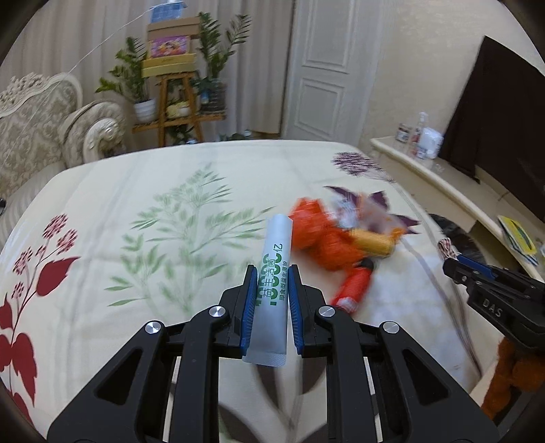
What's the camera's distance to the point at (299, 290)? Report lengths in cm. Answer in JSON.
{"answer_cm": 9.6}
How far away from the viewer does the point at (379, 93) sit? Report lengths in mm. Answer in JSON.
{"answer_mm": 1233}
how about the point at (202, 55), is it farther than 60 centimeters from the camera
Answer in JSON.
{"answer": true}
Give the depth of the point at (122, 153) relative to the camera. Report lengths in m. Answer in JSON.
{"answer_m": 0.854}
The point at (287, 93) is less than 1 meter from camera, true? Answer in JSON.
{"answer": false}
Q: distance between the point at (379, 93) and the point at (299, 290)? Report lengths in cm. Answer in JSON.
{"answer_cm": 170.9}
